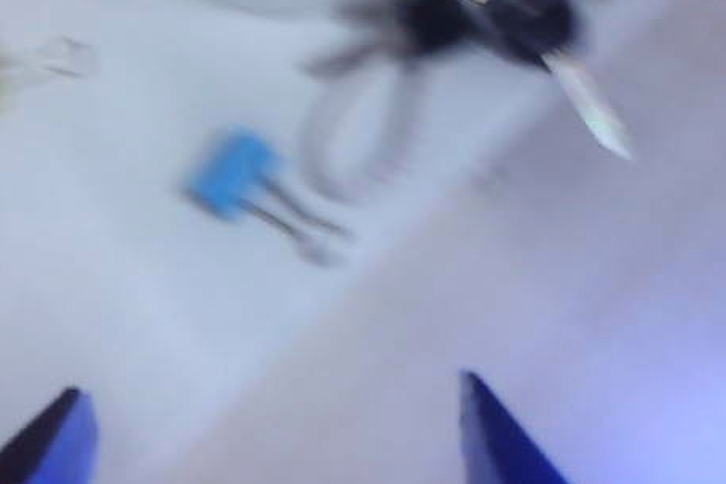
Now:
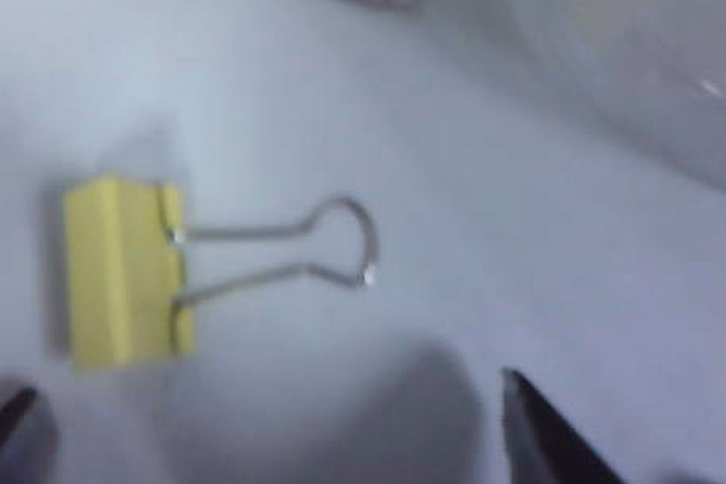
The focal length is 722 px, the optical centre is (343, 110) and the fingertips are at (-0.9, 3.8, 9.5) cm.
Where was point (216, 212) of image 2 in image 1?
[1, 51]
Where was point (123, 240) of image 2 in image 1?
out of view
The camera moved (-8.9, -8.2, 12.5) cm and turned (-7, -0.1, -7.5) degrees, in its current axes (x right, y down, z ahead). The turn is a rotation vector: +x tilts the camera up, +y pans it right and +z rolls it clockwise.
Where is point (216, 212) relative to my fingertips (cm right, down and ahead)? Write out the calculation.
Match in image 1: (1, 51)
Lens distortion: small
Without the rotation = (1, 51) rotated by (7, 0.1, 7.5) degrees = (12, -84)
Parallax in y = -84 - 212 = -296 px
Pixels from centre = -84 - 110 = -194 px
Depth = (focal length × move down - pixels from centre × move ahead) / parallax = (722 × (-8.2) - (-194) × 12.5) / (-296) = (-5920.4 - (-2425)) / (-296) = -3495.4 / (-296) = 11.8 cm
Right of the camera = (x - centre x) × depth / focal length = (216 - 343) × 11.8 / 722 = -2.1 cm
Down from the camera = (y - centre y) × depth / focal length = (212 - 110) × 11.8 / 722 = 1.7 cm
Offset = (right, down, depth) - fingertips = (-2.1, 1.7, 11.8) - (-0.9, 3.8, 9.5) = (-1.2, -2.1, 2.3) cm
If I closed now, would that point be between the fingertips? no
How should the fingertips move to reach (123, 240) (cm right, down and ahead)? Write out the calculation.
Match in image 1: out of view, so can't triangulate
Depth by eye ≈ 10.5 cm
Right of the camera = (x - centre x) × depth / focal length = (123 - 343) × 10.5 / 722 = -3.2 cm
Down from the camera = (y - centre y) × depth / focal length = (240 - 110) × 10.5 / 722 = 1.9 cm
Offset = (right, down, depth) - fingertips = (-3.2, 1.9, 10.5) - (-0.9, 3.8, 9.5) = (-2.3, -1.9, 1.0) cm
If I closed now, would that point be between the fingertips? no
